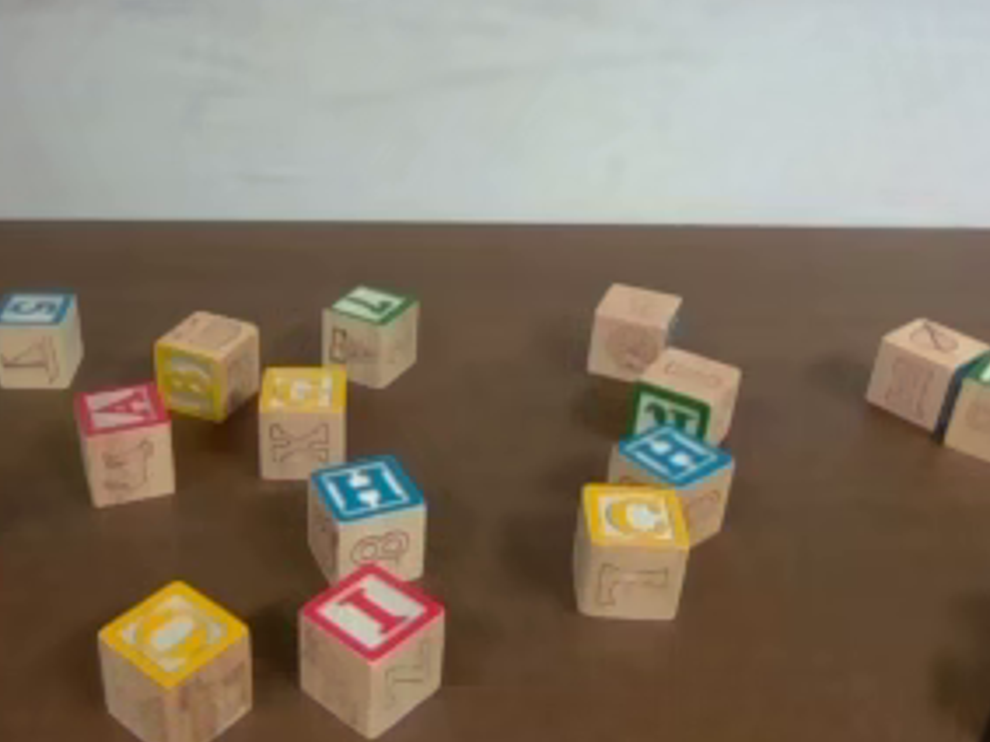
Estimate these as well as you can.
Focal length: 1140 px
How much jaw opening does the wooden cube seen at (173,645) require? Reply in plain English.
The span of the wooden cube seen at (173,645) from edge to edge is 4.2 centimetres.
